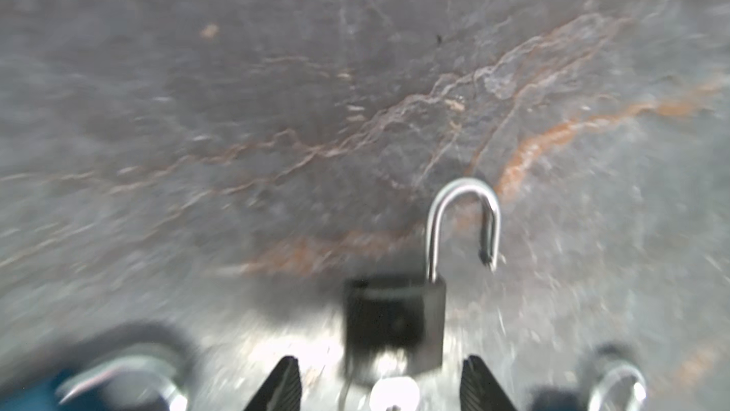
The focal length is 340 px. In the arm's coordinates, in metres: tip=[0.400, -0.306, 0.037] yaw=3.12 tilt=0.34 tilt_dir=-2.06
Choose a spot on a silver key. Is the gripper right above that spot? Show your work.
Silver key: pixel (395, 398)
Where the gripper would land: (368, 353)
Error right in the picture ≈ 0.009 m
Error up in the picture ≈ -0.020 m
Picture right, in the arm's axes = (cos(yaw), sin(yaw)) = (cos(3.12), sin(3.12)) = (-1.000, 0.022)
Picture up, in the arm's axes = (-sin(yaw), cos(yaw)) = (-0.022, -1.000)
Move = error right * picture right + error up * picture up = 0.009 * (-1.000, 0.022) + (-0.020) * (-0.022, -1.000) = (-0.009, 0.020) m
Goal = tip + move = (0.400, -0.306) + (-0.009, 0.020) = (0.391, -0.286) m
Distance to move = sqrt((-0.009)^2 + 0.020^2) = 0.022 m
Lined up (within 0.02 m)? 0.022 >= 0.02, so no
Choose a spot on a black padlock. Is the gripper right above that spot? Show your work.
Black padlock: pixel (392, 322)
Where the gripper would land: (368, 353)
Error right in the picture ≈ 0.008 m
Error up in the picture ≈ 0.010 m
Picture right, in the arm's axes = (cos(yaw), sin(yaw)) = (cos(3.12), sin(3.12)) = (-1.000, 0.022)
Picture up, in the arm's axes = (-sin(yaw), cos(yaw)) = (-0.022, -1.000)
Move = error right * picture right + error up * picture up = 0.008 * (-1.000, 0.022) + 0.010 * (-0.022, -1.000) = (-0.008, -0.010) m
Goal = tip + move = (0.400, -0.306) + (-0.008, -0.010) = (0.392, -0.316) m
Distance to move = sqrt((-0.008)^2 + (-0.010)^2) = 0.013 m
Lined up (within 0.02 m)? 0.013 < 0.02, so yes
